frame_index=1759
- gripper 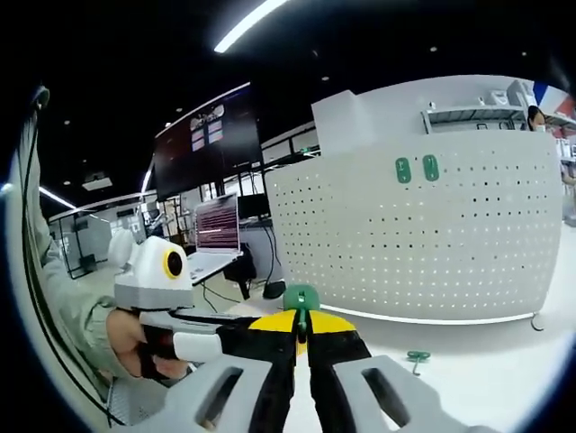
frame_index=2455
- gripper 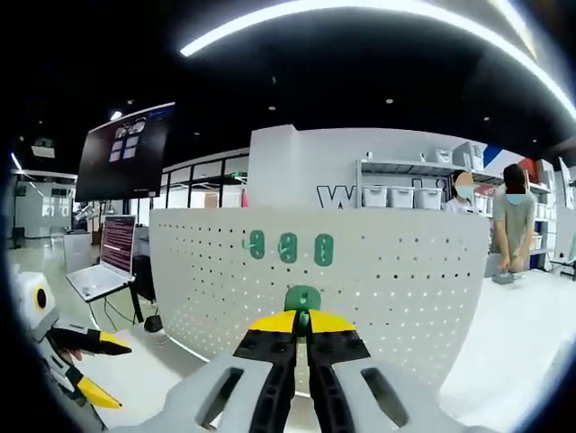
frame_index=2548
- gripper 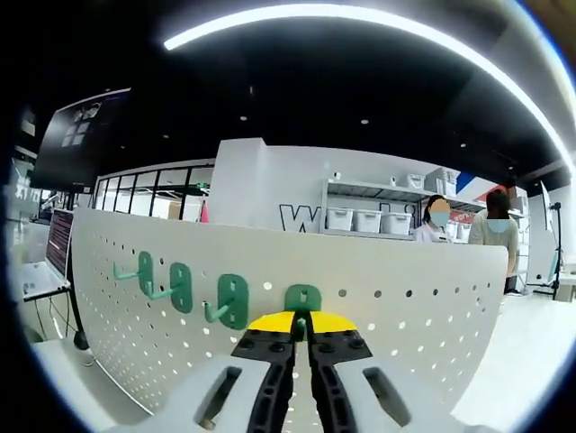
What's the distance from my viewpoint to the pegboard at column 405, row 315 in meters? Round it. Approximately 0.11 metres
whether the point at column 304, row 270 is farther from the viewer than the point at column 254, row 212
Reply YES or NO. NO
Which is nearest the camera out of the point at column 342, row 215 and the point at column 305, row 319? The point at column 305, row 319
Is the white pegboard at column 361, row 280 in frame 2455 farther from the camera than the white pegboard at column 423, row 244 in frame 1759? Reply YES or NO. NO
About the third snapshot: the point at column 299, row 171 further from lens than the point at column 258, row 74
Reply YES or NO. YES
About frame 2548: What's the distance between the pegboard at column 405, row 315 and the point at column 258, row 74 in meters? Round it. Approximately 2.29 metres
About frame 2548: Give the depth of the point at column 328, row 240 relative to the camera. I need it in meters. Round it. Approximately 0.13 metres
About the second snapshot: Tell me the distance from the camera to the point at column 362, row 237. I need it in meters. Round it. Approximately 0.25 metres
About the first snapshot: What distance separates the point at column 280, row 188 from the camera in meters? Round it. Approximately 0.48 metres
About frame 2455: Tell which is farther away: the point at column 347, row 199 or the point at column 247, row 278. The point at column 347, row 199
